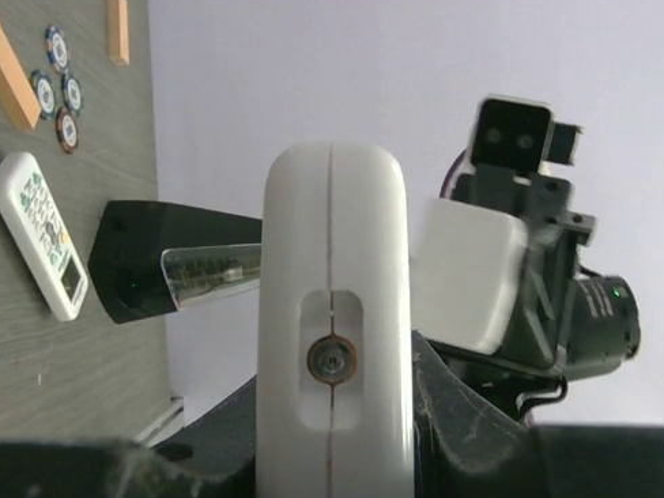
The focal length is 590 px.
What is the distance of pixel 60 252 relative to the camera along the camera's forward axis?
1.505 feet

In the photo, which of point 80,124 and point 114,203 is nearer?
point 80,124

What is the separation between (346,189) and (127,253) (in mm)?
552

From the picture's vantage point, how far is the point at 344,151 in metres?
0.071

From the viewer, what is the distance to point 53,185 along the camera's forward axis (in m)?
0.506

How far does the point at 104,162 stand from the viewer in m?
0.629

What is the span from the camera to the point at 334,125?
2.822ft

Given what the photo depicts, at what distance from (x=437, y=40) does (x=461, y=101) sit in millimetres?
98

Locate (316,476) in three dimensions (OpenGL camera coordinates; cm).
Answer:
(-0.2, -2.4, -6.1)

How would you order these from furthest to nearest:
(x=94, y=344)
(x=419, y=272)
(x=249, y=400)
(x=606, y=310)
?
(x=94, y=344)
(x=606, y=310)
(x=419, y=272)
(x=249, y=400)

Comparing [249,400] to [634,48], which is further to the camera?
[634,48]

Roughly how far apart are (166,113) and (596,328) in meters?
0.692

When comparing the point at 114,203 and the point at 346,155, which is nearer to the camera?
the point at 346,155

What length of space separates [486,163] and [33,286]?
347 millimetres

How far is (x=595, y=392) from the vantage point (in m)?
0.844

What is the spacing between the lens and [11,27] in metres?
0.455

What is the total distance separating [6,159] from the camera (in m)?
0.416

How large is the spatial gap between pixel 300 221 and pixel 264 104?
0.825 meters

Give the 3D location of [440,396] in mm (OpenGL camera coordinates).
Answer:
(18, -24, -96)

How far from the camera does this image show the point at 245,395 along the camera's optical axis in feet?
0.320

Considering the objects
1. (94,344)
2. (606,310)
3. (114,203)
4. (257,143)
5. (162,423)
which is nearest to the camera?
(606,310)

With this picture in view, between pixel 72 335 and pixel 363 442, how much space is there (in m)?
0.513

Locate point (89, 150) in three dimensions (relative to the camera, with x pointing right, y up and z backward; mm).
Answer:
(-234, 95, -587)
